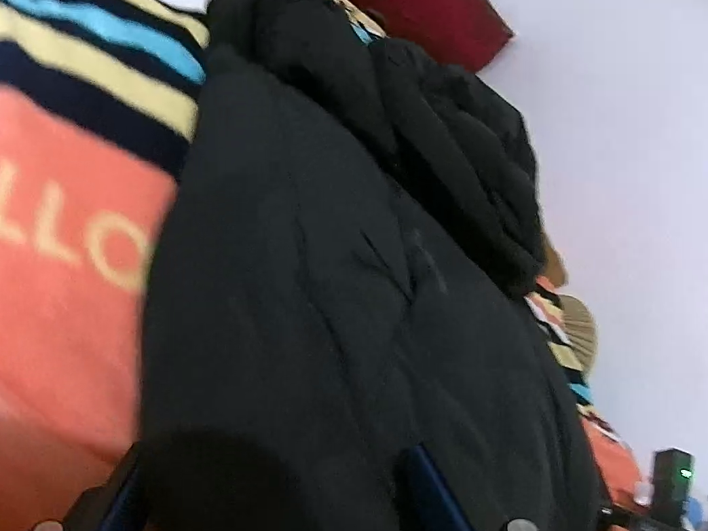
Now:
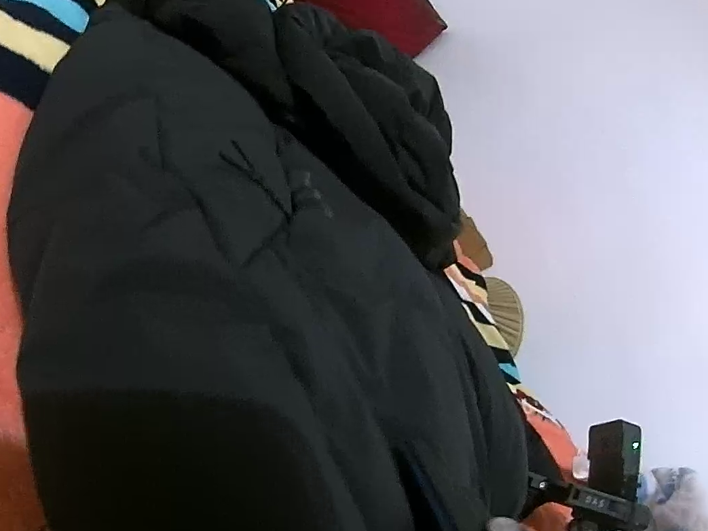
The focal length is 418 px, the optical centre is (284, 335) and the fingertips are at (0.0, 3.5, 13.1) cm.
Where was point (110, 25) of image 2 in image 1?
[234, 78]
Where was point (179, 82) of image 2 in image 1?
[316, 153]
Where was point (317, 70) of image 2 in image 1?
[418, 117]
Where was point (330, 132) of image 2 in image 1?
[434, 182]
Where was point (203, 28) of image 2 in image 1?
[314, 77]
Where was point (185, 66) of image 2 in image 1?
[313, 129]
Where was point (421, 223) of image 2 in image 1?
[513, 266]
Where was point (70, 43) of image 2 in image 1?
[194, 99]
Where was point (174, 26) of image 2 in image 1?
[285, 74]
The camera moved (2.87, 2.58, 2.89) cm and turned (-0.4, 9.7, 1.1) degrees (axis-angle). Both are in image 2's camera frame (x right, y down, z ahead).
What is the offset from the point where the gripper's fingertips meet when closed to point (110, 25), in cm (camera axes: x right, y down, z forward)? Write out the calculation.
Same point in image 1: (234, 78)
Lens distortion: too large to triangulate
Depth ≈ 16.6 cm
Right of the camera ≈ -9.5 cm
Down from the camera ≈ -16.9 cm
Offset = (right, down, depth) − fingertips = (-9.5, -16.9, 16.6) − (0.0, 3.5, 13.1) = (-9.5, -20.4, 3.5) cm
If I closed now, would that point be between the fingertips? no
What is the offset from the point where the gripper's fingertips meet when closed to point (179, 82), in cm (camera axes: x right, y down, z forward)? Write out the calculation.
Same point in image 1: (316, 153)
Lens distortion: too large to triangulate
Depth ≈ 15.9 cm
Right of the camera ≈ -4.7 cm
Down from the camera ≈ -11.4 cm
Offset = (right, down, depth) − fingertips = (-4.7, -11.4, 15.9) − (0.0, 3.5, 13.1) = (-4.7, -14.9, 2.8) cm
If I closed now, would that point be between the fingertips? no
